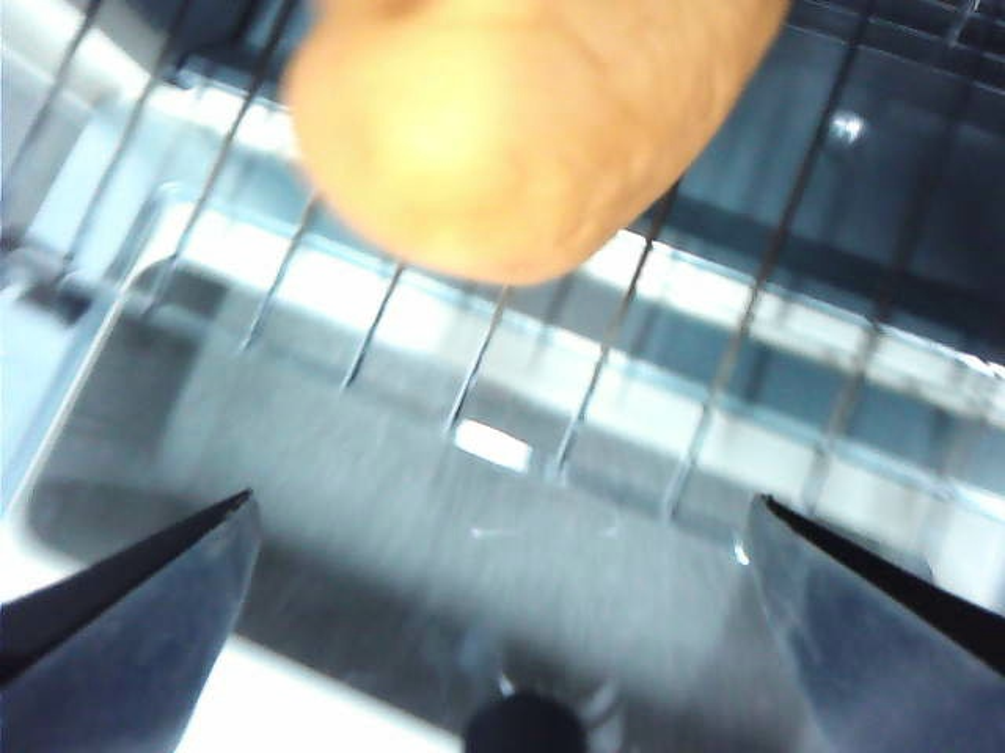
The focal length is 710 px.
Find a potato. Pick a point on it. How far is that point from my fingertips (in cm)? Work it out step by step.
Where the fingertips would meet: at (514, 510), depth: about 13.4 cm
Potato: at (482, 137), depth: about 11.2 cm
Forward = object depth - fingertip depth = 11.2 - 13.4 = -2.2 cm
Right of the fingertips: about -0.5 cm
Down from the fingertips: about -6.3 cm
Distance = sqrt(forward^2 + right^2 + down^2) = sqrt((-2.2)^2 + (-0.5)^2 + (-6.3)^2) = 6.7 cm
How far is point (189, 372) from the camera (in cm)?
23.0
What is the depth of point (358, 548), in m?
0.220
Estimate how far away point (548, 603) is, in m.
0.215
